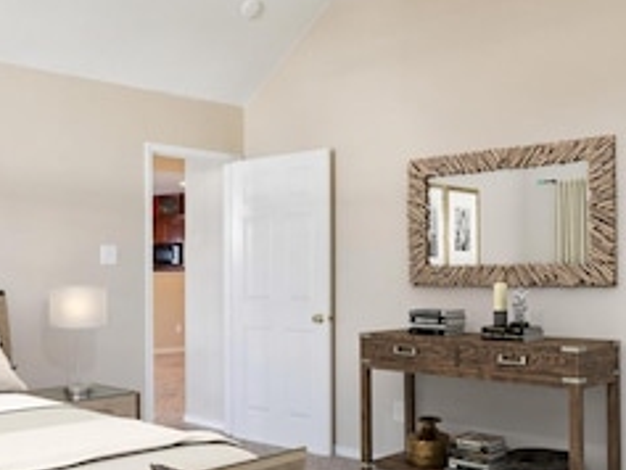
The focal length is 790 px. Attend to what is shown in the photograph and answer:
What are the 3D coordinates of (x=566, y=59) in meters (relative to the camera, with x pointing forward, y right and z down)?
(4.76, 1.30, -0.94)

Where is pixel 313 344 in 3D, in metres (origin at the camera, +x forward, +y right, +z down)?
(5.59, -0.03, 0.76)

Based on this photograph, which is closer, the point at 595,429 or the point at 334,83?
the point at 595,429

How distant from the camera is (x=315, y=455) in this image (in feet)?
17.9

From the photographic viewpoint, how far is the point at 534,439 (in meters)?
4.82

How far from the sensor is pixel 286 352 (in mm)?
5715

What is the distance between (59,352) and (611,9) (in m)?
3.63

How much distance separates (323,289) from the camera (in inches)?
218

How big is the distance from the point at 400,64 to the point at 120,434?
328 cm

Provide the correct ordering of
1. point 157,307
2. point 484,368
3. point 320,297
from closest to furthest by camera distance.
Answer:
1. point 484,368
2. point 320,297
3. point 157,307

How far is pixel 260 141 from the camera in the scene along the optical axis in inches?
238

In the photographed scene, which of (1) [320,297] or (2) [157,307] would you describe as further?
(2) [157,307]

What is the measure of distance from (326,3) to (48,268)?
2645mm

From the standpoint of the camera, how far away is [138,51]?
5.10m

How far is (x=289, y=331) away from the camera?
5.70 m

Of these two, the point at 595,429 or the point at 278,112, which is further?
the point at 278,112

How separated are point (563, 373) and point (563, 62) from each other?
1.71 m

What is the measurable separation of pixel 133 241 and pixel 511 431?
8.57 feet

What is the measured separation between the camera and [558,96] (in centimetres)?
479

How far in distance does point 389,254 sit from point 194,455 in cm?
274

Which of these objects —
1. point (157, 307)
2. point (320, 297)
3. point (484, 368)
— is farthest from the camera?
point (157, 307)

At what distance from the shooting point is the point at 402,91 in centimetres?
533

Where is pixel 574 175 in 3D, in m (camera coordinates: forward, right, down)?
(4.74, 1.34, -0.31)
